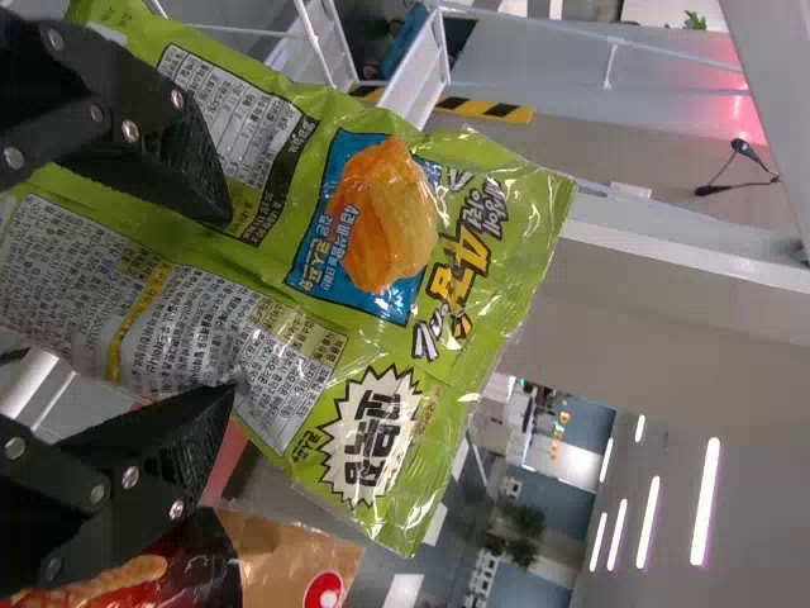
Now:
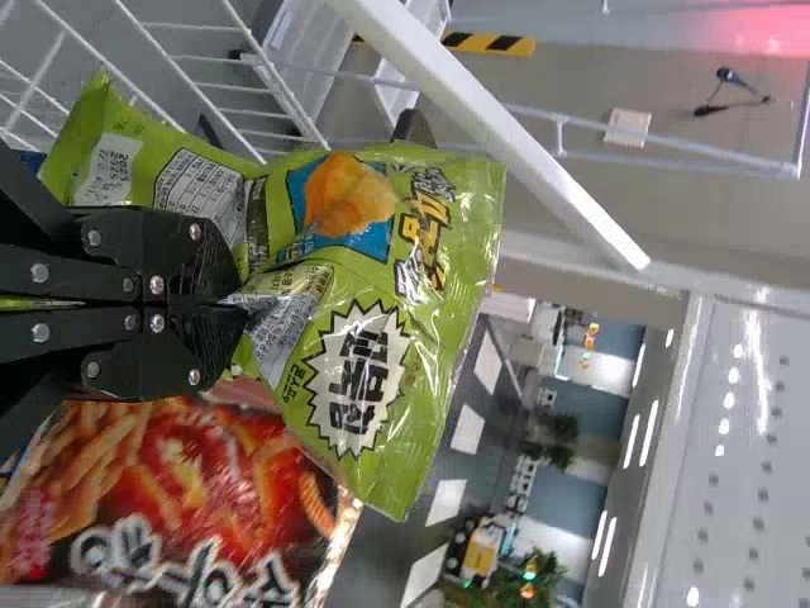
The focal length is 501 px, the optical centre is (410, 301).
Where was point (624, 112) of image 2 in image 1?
[623, 185]
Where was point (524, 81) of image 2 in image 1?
[522, 147]
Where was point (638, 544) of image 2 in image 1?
out of view
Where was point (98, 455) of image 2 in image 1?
out of view
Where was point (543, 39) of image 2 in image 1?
[542, 111]
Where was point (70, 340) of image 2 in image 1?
on the gripper
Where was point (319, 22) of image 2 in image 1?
[317, 67]
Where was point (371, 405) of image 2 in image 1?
moved
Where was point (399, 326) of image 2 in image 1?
moved
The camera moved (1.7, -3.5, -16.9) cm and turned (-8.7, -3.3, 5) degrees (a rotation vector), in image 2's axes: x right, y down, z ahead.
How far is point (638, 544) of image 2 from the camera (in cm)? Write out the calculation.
In image 1: out of view, so can't triangulate
Depth by eye ≈ 28.3 cm
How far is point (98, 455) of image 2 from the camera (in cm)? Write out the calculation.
In image 1: out of view, so can't triangulate
Depth by eye ≈ 27.8 cm
